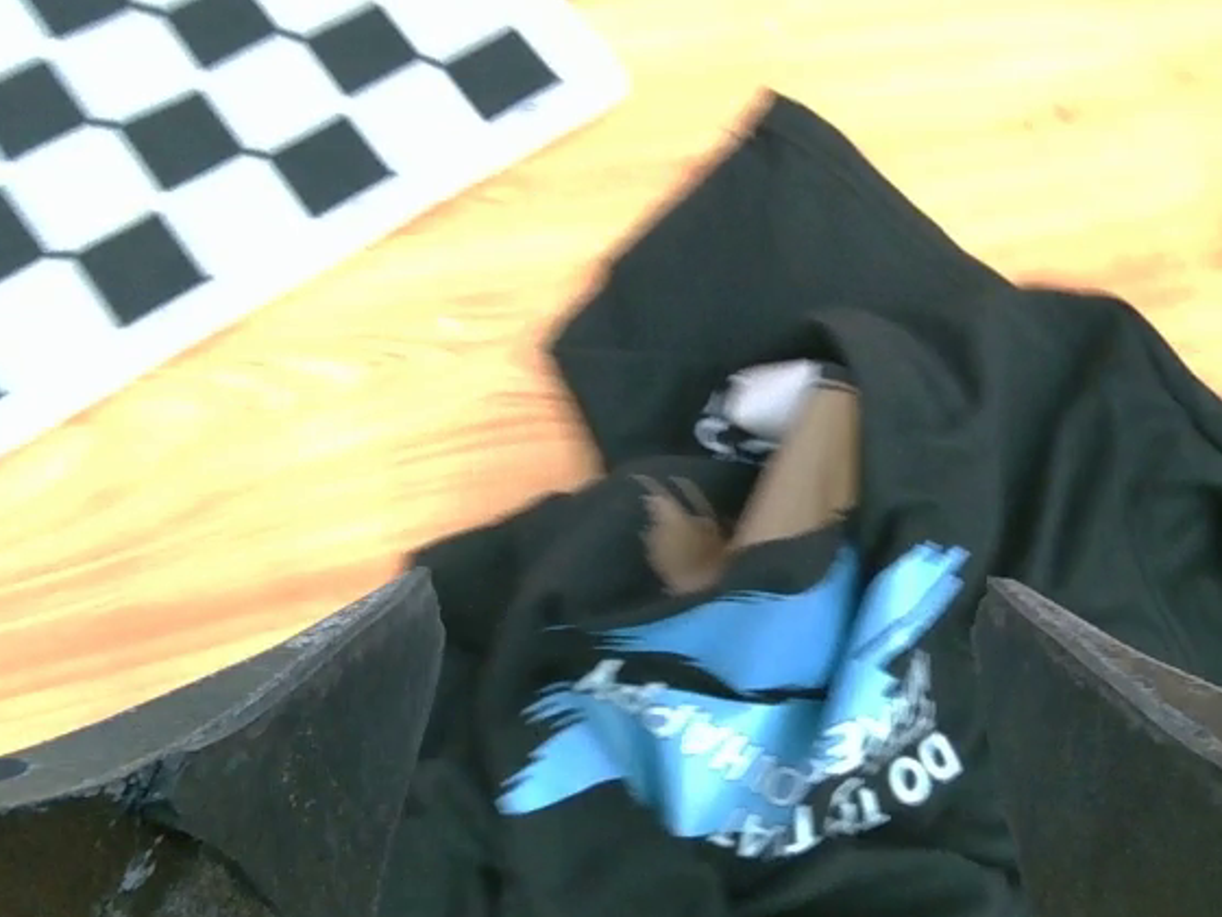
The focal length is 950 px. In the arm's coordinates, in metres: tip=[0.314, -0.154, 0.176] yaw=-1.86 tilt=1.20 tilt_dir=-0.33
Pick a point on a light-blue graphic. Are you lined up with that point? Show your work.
Light-blue graphic: pixel (756, 676)
Going straight down, the gripper lands at: (662, 677)
Gap right in the image ≈ 0.026 m
Gap up in the image ≈ 0.000 m
Image right, in the arm's axes = (cos(yaw), sin(yaw)) = (cos(-1.86), sin(-1.86)) = (-0.285, -0.958)
Image up, in the arm's axes = (-sin(yaw), cos(yaw)) = (0.958, -0.285)
Move = gap right × image right + gap up × image up = 0.026 × (-0.285, -0.958) + 0.000 × (0.958, -0.285) = (-0.007, -0.025) m
New position = tip + move = (0.314, -0.154) + (-0.007, -0.025) = (0.307, -0.179) m
Distance to move = √((-0.007)² + (-0.025)²) = 0.026 m
Lined up (within 0.02 m)? 0.026 ≥ 0.02, so no
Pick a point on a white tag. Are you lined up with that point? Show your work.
White tag: pixel (761, 404)
Going straight down, the gripper lands at: (662, 677)
Gap right in the image ≈ 0.025 m
Gap up in the image ≈ 0.076 m
Image right, in the arm's axes = (cos(yaw), sin(yaw)) = (cos(-1.86), sin(-1.86)) = (-0.285, -0.958)
Image up, in the arm's axes = (-sin(yaw), cos(yaw)) = (0.958, -0.285)
Move = gap right × image right + gap up × image up = 0.025 × (-0.285, -0.958) + 0.076 × (0.958, -0.285) = (0.066, -0.046) m
New position = tip + move = (0.314, -0.154) + (0.066, -0.046) = (0.380, -0.200) m
Distance to move = √(0.066² + (-0.046)²) = 0.080 m
Lined up (within 0.02 m)? 0.080 ≥ 0.02, so no
